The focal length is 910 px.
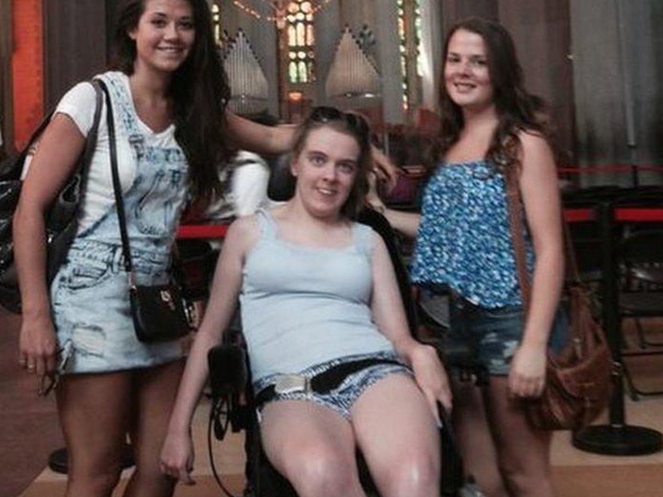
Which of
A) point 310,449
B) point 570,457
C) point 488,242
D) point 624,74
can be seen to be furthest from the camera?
point 624,74

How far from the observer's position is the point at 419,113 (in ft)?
88.8

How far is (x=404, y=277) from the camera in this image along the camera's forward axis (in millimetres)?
2947

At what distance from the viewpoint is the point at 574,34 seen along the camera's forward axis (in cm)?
1549

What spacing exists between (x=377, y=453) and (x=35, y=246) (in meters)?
1.03

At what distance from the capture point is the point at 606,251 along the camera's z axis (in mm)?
4760

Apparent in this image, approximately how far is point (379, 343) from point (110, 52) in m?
1.17

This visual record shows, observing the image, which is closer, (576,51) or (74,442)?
(74,442)

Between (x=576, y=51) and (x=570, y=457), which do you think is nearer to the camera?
(x=570, y=457)

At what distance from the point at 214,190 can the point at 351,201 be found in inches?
16.7

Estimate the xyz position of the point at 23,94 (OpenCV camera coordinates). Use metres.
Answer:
(-10.99, -5.48, 32.29)

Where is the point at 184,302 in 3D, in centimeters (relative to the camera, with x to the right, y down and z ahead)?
(-43, 16, 268)

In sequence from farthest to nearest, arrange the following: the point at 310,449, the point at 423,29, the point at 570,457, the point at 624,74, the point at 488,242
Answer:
the point at 423,29 → the point at 624,74 → the point at 570,457 → the point at 488,242 → the point at 310,449

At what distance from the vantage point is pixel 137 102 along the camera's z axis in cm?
254

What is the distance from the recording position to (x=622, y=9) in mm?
15025

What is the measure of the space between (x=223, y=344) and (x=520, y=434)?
3.03ft

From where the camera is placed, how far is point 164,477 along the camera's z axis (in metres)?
2.59

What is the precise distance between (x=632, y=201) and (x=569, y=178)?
736 centimetres

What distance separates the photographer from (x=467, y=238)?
2737 millimetres

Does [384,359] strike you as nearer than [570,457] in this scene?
Yes

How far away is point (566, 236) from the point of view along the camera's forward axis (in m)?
2.86

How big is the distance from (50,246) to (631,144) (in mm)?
12379

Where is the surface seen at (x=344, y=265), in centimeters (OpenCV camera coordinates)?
(4, 5, 270)
